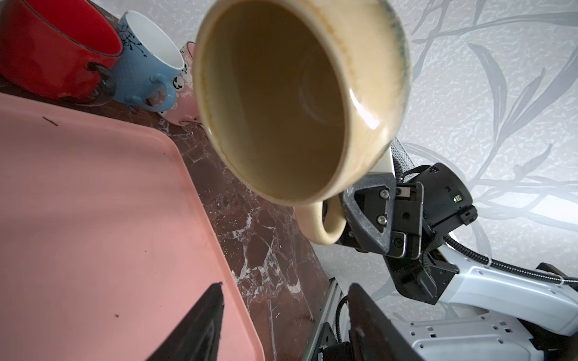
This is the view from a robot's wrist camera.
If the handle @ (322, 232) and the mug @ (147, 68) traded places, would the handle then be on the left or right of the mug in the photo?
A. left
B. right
A
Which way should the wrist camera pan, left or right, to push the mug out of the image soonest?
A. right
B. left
A
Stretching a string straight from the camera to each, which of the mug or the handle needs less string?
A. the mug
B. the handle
B
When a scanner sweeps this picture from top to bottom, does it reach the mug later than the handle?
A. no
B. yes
A
